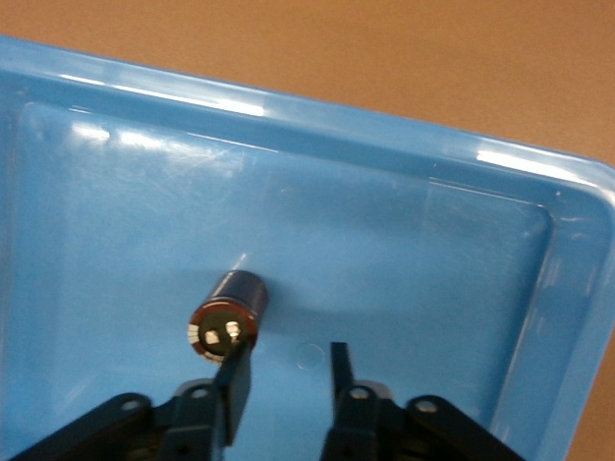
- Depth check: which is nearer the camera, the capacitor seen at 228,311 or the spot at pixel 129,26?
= capacitor seen at 228,311
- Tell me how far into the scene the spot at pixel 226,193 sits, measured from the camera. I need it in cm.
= 19.9
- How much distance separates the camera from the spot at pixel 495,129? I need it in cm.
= 19.3
